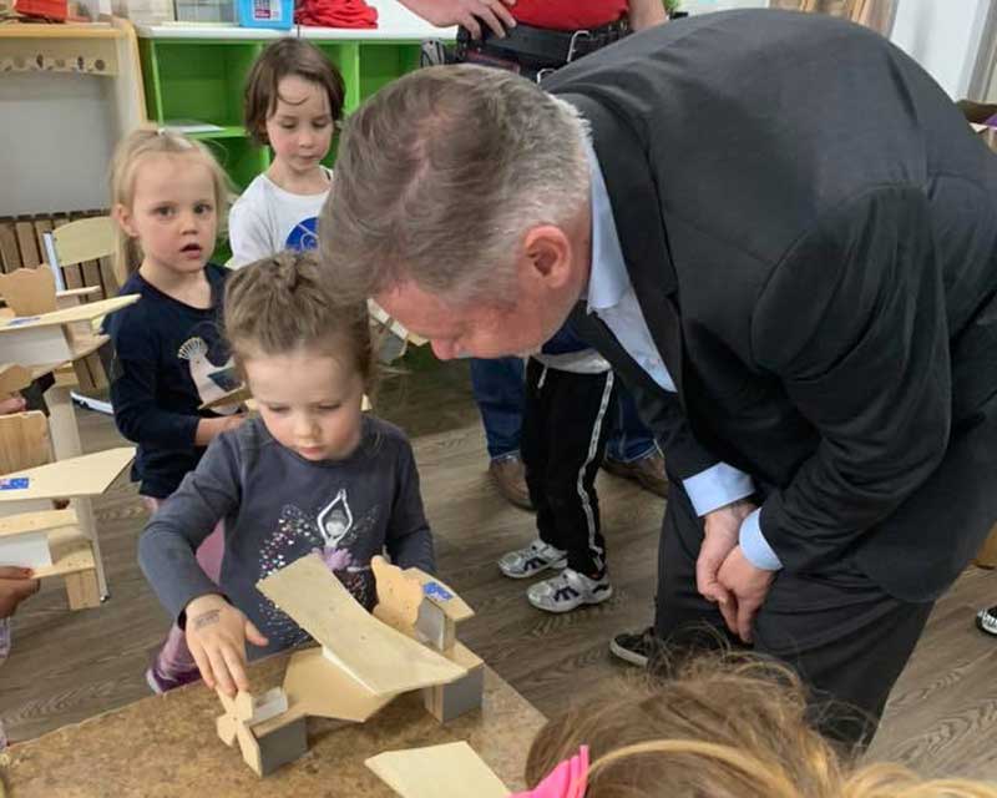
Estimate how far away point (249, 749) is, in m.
0.895
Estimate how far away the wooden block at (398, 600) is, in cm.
98.9
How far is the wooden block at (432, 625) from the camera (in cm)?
101.0
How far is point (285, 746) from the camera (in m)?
0.904
